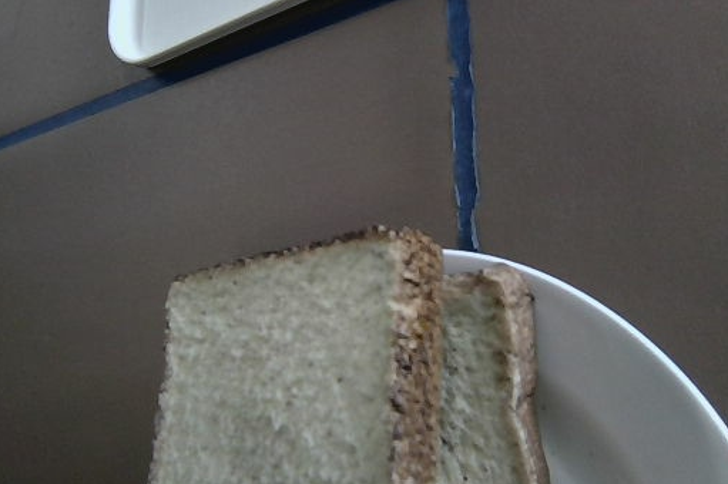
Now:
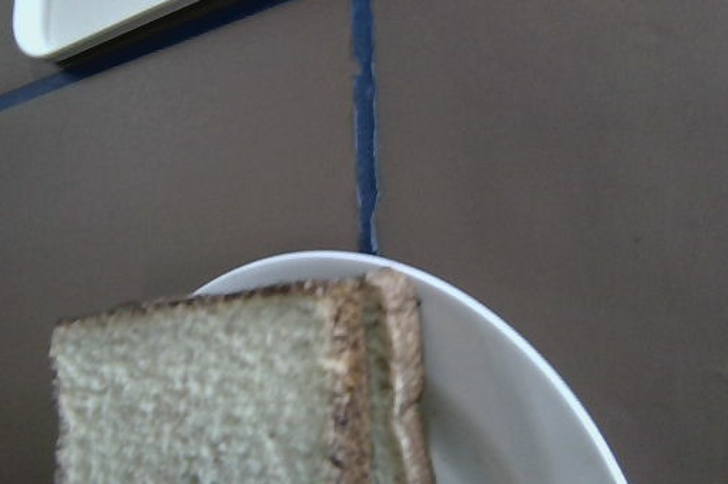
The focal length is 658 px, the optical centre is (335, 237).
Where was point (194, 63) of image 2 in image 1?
[287, 67]
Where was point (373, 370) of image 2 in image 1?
[491, 364]
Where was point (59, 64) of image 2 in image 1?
[151, 70]
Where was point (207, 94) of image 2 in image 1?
[300, 97]
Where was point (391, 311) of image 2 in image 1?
[509, 305]
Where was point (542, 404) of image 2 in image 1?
[662, 400]
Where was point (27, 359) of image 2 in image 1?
[123, 351]
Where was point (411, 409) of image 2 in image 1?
[525, 402]
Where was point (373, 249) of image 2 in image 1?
[474, 247]
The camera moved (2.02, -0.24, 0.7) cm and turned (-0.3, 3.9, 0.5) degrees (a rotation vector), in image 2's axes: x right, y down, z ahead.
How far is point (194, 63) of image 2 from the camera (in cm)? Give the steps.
Same point in image 1: (287, 67)
Lens distortion: small
With the camera's turn undone = (287, 67) rotated by (0.3, -3.9, -0.5) degrees = (240, 63)
Shift in x = 240 - 194 = 46 px
Pixels from centre = 240 - 335 = -95 px
Depth = (focal length * move right - pixels from centre * move ahead) / shift = (658 * 2.02 - (-95) * 0.7) / 46 = (1329.16 - (-66.5)) / 46 = 1395.66 / 46 = 30.3 cm
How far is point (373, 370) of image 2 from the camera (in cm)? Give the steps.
Same point in image 1: (491, 364)
Lens distortion: small
With the camera's turn undone = (491, 364) rotated by (0.3, -3.9, -0.5) degrees = (445, 358)
Shift in x = 445 - 373 = 72 px
Pixels from centre = 445 - 335 = 110 px
Depth = (focal length * move right - pixels from centre * move ahead) / shift = (658 * 2.02 - 110 * 0.7) / 72 = (1329.16 - 77) / 72 = 1252.16 / 72 = 17.4 cm
